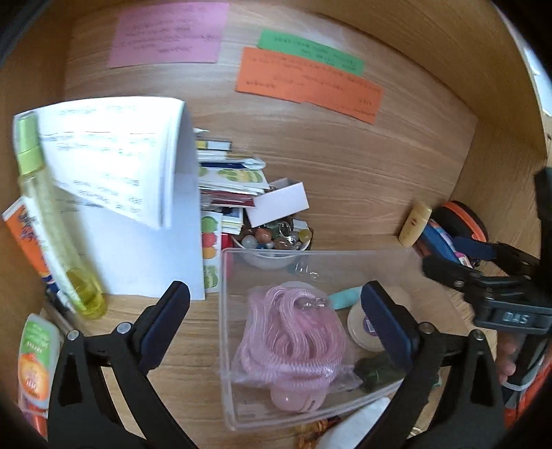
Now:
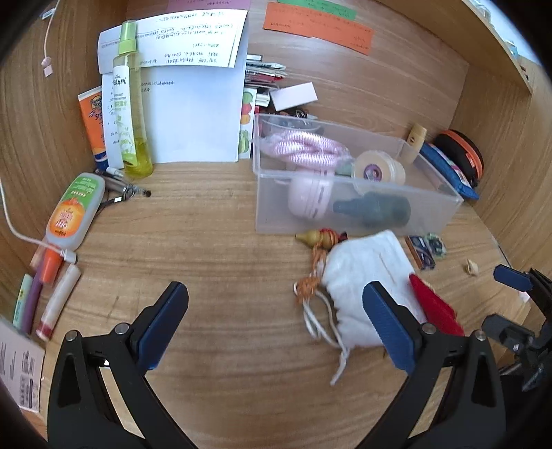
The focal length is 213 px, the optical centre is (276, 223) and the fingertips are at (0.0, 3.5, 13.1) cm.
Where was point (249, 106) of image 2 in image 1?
[213, 237]
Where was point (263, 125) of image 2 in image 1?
[234, 264]
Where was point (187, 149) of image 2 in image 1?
[141, 283]
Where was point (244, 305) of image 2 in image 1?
out of view
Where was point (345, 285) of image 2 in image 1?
out of view
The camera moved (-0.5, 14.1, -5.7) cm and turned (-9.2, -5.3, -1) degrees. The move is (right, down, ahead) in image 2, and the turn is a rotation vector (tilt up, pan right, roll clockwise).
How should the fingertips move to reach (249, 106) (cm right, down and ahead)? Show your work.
Match in image 1: (213, 237)
Lens distortion: too large to triangulate
Depth ≈ 26.2 cm
Right of the camera ≈ -3.7 cm
Down from the camera ≈ -16.2 cm
From the fingertips = (right, down, depth) − fingertips = (-3.7, -16.2, 26.2) − (0.0, 3.5, 13.1) = (-3.7, -19.7, 13.1) cm
Between the fingers? no
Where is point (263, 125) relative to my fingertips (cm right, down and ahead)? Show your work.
Match in image 1: (234, 264)
Lens distortion: too large to triangulate
Depth ≈ 27.7 cm
Right of the camera ≈ -1.8 cm
Down from the camera ≈ -13.8 cm
From the fingertips = (right, down, depth) − fingertips = (-1.8, -13.8, 27.7) − (0.0, 3.5, 13.1) = (-1.8, -17.3, 14.6) cm
Between the fingers? no
